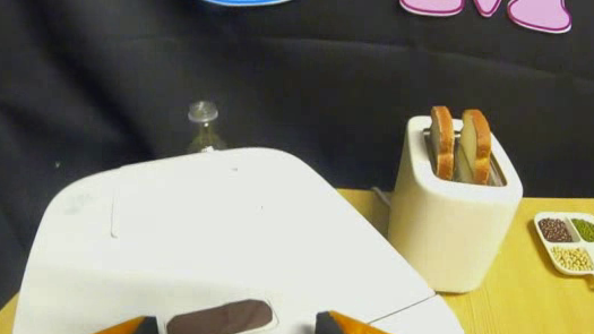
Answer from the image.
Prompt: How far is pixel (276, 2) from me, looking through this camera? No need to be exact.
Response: 0.52 meters.

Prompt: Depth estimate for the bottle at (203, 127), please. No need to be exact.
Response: 0.46 meters.

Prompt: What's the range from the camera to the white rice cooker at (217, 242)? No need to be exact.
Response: 0.23 meters.

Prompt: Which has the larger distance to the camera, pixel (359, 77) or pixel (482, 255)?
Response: Pixel (359, 77).

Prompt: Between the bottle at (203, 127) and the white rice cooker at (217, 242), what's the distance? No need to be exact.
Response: 0.27 meters.

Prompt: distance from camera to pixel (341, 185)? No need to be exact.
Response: 0.68 meters.

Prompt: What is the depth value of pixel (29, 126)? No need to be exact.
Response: 0.63 meters.

